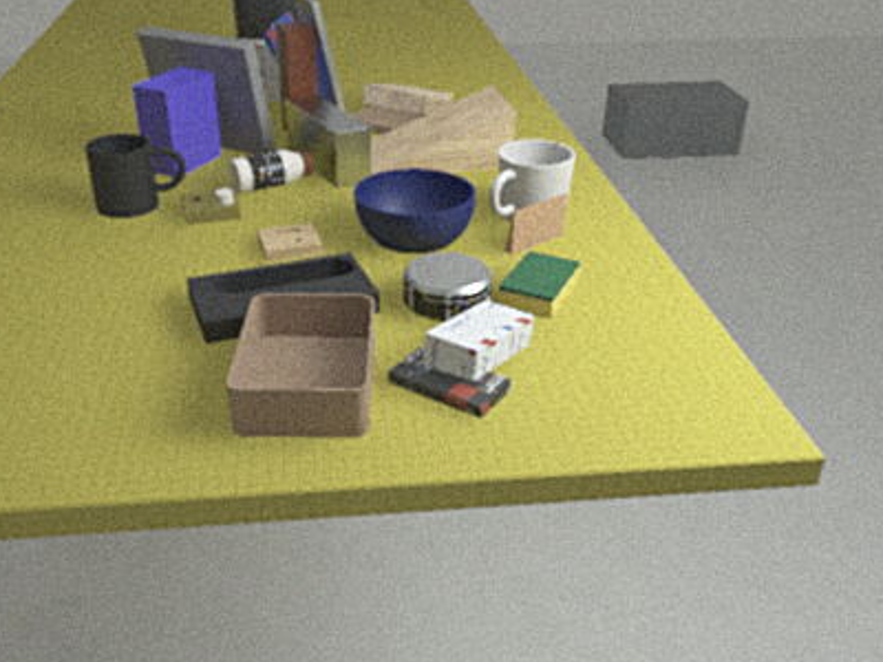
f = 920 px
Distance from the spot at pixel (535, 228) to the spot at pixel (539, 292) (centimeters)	15.0
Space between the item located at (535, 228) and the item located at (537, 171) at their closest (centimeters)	1.4
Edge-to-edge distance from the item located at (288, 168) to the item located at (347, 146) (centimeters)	1.6
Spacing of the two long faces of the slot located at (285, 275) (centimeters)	3.9
